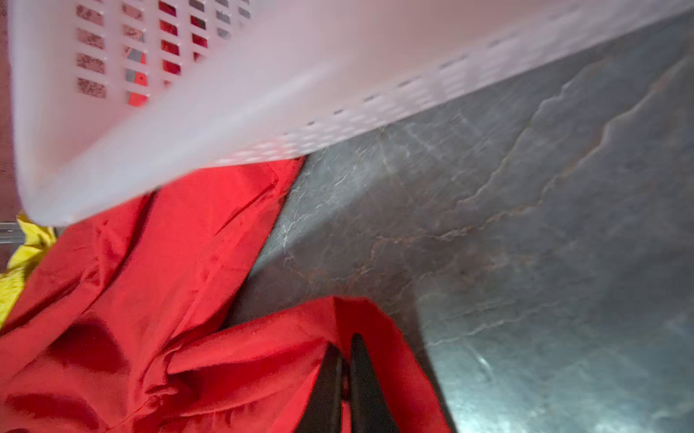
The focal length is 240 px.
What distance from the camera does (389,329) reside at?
12.2cm

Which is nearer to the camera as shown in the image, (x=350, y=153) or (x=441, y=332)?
(x=441, y=332)

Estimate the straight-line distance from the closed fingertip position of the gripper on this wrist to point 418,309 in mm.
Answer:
47

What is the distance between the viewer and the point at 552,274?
9.6 cm

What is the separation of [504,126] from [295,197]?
117mm

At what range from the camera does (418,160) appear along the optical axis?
122 millimetres

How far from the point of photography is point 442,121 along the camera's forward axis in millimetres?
117

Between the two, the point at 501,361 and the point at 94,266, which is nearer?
the point at 501,361

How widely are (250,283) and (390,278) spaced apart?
105 millimetres

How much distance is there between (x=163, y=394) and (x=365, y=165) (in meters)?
0.211

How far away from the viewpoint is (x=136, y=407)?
18.3 centimetres

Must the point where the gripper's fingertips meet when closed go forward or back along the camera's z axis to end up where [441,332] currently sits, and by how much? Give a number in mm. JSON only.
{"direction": "forward", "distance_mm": 21}

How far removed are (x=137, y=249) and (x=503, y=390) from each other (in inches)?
11.92

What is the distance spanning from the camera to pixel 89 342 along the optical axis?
250mm

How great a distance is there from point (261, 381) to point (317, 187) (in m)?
0.116

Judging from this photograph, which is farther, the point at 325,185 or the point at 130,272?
the point at 130,272

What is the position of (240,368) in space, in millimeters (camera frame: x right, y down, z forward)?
(-67, 98, 161)

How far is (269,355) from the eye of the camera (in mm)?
149

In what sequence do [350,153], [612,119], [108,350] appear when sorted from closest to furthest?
[612,119], [350,153], [108,350]

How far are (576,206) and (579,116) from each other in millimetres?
32

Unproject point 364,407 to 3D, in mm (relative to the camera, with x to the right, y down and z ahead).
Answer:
(6, 47, 62)

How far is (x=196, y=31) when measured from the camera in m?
0.139

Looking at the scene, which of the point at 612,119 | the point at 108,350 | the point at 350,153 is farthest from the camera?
the point at 108,350

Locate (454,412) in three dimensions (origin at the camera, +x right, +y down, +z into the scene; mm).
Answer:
(51, 86, 111)

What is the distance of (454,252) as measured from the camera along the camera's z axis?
4.46 inches

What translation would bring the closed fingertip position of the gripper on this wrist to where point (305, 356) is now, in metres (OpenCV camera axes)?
(-0.019, 0.026, 0.042)

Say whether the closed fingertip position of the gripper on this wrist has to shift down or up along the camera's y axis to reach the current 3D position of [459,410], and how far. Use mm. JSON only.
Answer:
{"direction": "down", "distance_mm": 34}
